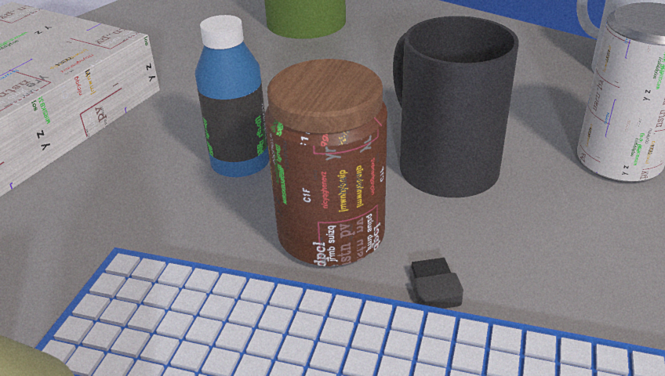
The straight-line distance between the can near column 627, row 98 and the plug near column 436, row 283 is 7.7 inches.
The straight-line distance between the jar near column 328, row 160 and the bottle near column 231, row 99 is 5.3 inches.
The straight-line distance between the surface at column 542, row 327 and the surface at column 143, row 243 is 10.9 inches.
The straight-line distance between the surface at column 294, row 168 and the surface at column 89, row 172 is 9.1 inches.
